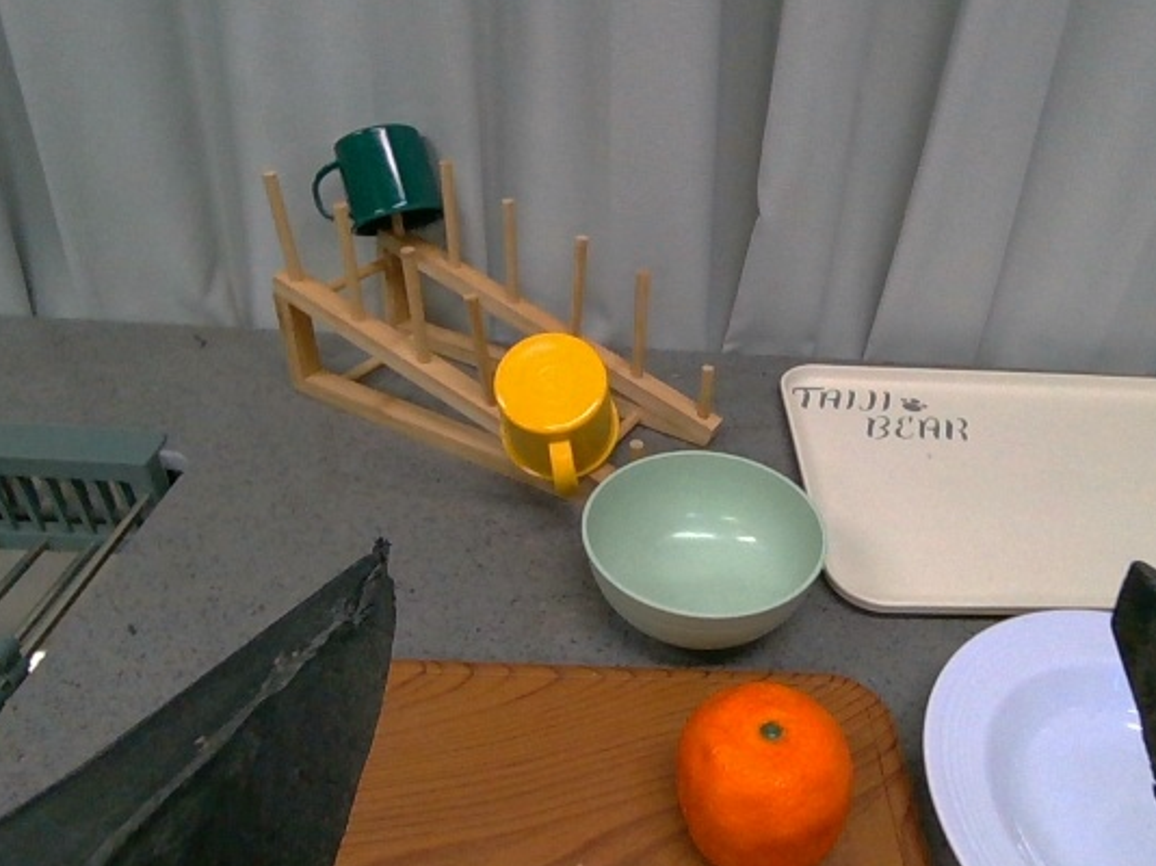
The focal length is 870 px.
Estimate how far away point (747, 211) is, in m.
0.71
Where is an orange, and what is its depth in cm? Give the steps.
Position in the image: (763, 750)
Edge pixels: (678, 781), (851, 781)
Size in pixels = 851 - 678 = 173 px
Real size: about 7.0 cm
Depth = focal length * real size / size in pixels = 870 * 7.0 / 173 = 35.2 cm
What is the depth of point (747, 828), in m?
0.33
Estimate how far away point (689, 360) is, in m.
0.76
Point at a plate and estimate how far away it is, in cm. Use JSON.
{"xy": [1038, 763], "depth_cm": 42.6}
